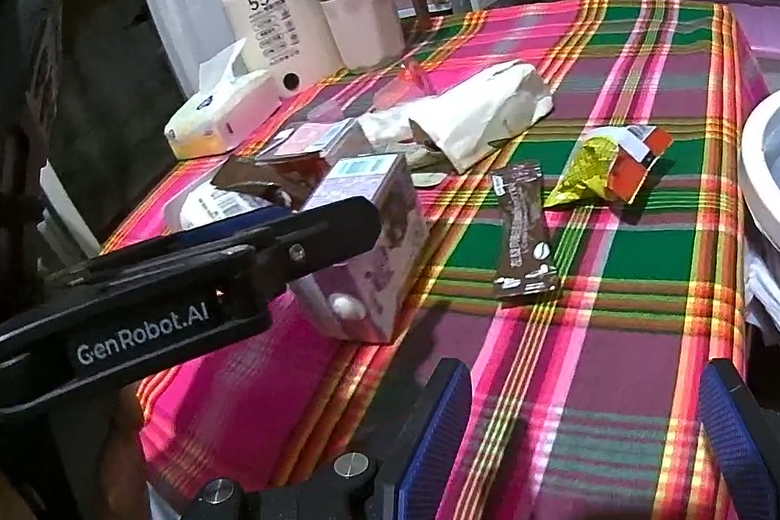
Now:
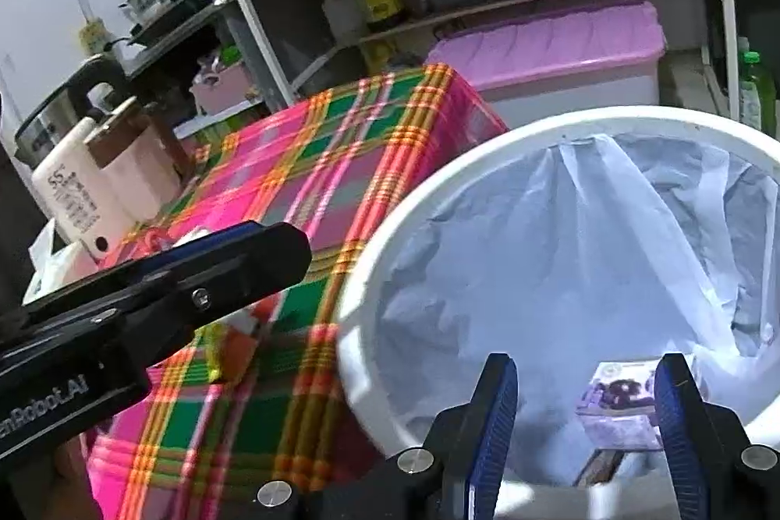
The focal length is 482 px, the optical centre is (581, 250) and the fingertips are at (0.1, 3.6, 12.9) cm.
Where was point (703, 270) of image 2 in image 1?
out of view
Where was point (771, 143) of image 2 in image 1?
out of view
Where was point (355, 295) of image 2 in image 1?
[754, 155]
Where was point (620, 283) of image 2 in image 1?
out of view
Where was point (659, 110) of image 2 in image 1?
out of view
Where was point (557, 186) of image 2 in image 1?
out of view
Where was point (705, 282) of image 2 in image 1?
out of view
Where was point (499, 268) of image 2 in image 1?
out of view
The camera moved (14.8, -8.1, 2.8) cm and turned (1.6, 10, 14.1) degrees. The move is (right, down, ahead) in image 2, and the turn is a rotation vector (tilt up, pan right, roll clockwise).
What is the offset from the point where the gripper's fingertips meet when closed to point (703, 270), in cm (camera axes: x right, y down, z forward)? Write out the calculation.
In image 1: out of view, so can't triangulate
Depth by eye ≈ 32.0 cm
Right of the camera ≈ 8.3 cm
Down from the camera ≈ 1.3 cm
Offset = (right, down, depth) - fingertips = (8.3, 1.3, 32.0) - (0.1, 3.6, 12.9) = (8.2, -2.3, 19.1) cm
Would closing now pinch that exact spot? no
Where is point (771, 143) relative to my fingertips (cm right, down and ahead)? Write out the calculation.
In image 1: out of view, so can't triangulate
Depth by eye ≈ 24.1 cm
Right of the camera ≈ 10.3 cm
Down from the camera ≈ -5.8 cm
Offset = (right, down, depth) - fingertips = (10.3, -5.8, 24.1) - (0.1, 3.6, 12.9) = (10.2, -9.4, 11.2) cm
Would closing now pinch that exact spot? no
